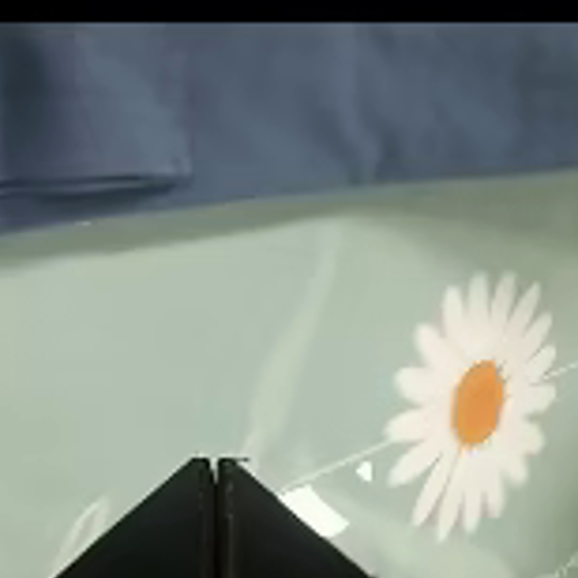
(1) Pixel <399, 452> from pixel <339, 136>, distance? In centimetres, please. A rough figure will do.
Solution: 14cm or so.
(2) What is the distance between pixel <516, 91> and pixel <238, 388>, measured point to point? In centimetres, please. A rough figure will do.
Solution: I'd say 18cm.
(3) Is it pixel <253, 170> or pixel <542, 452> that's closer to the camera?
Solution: Pixel <253, 170> sits closer.
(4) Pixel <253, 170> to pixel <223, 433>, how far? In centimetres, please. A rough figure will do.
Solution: Best guess: 9cm.
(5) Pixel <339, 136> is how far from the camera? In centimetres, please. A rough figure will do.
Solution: Estimated at 33cm.
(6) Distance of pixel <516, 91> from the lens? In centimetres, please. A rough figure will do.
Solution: Its depth is about 39cm.
